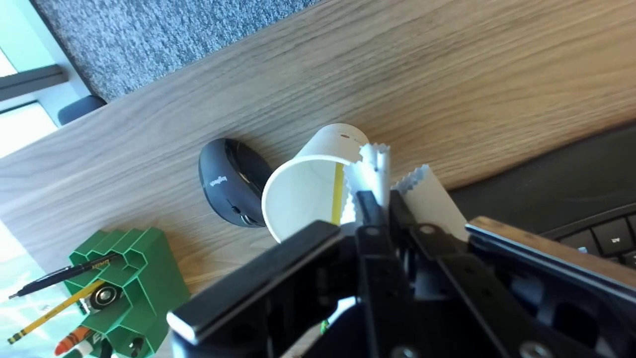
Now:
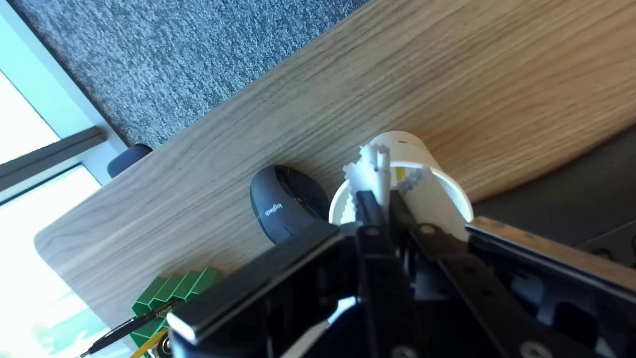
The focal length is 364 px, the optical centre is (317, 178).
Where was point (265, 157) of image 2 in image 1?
[217, 129]
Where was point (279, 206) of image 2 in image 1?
[224, 178]
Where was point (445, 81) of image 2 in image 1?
[394, 85]
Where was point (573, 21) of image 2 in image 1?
[513, 49]
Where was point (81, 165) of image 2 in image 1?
[37, 103]
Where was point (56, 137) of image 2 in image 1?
[13, 69]
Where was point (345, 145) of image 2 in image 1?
[295, 130]
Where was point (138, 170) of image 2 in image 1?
[89, 122]
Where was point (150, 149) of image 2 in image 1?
[105, 102]
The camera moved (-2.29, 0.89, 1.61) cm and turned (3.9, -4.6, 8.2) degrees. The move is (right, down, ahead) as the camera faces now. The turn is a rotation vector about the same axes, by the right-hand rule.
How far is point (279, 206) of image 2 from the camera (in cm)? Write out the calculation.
Match in image 1: (224, 178)
Lens distortion: small
Corrected for the turn = (224, 178) rotated by (-3.9, 4.6, -8.2) degrees = (257, 214)
Shift in x = 257 - 279 = -22 px
Pixels from centre = 257 - 317 = -60 px
Depth = (focal length * move right - pixels from centre * move ahead) / shift = (364 * (-2.29) - (-60) * 1.61) / (-22) = (-833.56 - (-96.6)) / (-22) = -736.96 / (-22) = 33.5 cm
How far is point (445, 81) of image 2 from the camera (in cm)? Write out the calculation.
Match in image 1: (394, 85)
Lens distortion: small
Corrected for the turn = (394, 85) rotated by (-3.9, 4.6, -8.2) degrees = (411, 97)
Shift in x = 411 - 445 = -34 px
Pixels from centre = 411 - 317 = 94 px
Depth = (focal length * move right - pixels from centre * move ahead) / shift = (364 * (-2.29) - 94 * 1.61) / (-34) = (-833.56 - 151.34) / (-34) = -984.9 / (-34) = 29.0 cm
